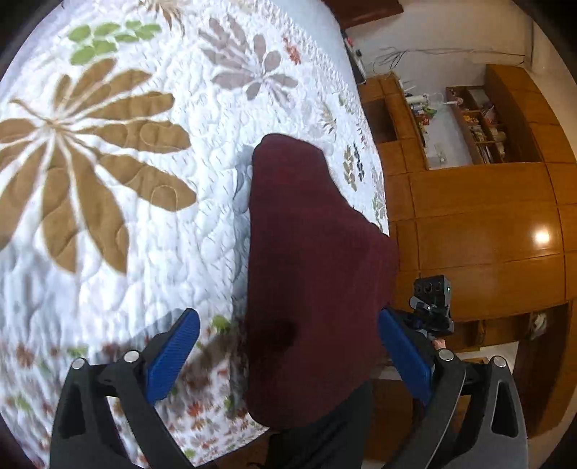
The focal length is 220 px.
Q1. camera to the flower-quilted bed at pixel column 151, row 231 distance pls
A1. 0.102 m

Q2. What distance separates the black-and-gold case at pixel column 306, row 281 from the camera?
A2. can't see any black-and-gold case

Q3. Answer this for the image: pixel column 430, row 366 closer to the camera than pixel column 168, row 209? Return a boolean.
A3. true

